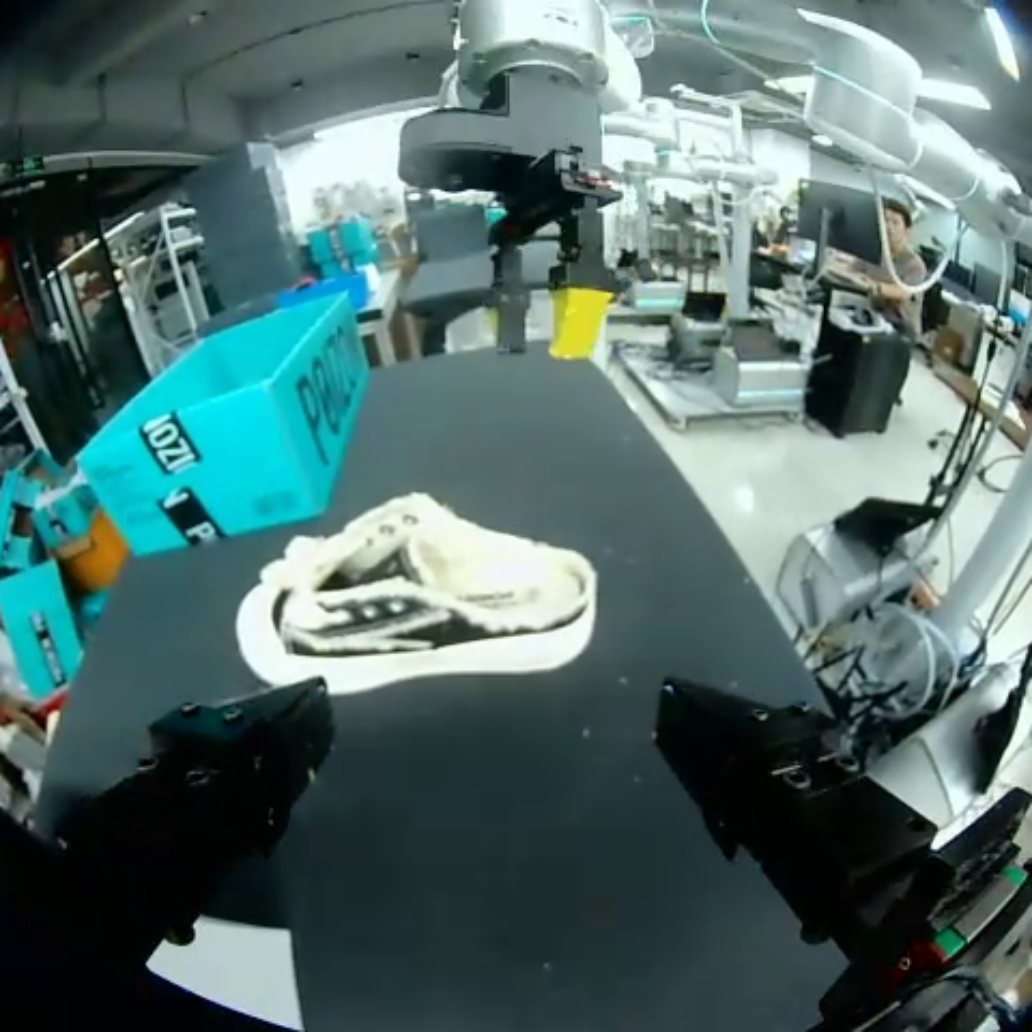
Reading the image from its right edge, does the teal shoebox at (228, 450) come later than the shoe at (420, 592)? yes
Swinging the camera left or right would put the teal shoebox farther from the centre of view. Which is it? right
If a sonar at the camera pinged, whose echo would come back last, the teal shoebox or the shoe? the teal shoebox
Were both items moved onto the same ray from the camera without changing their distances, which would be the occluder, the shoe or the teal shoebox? the shoe
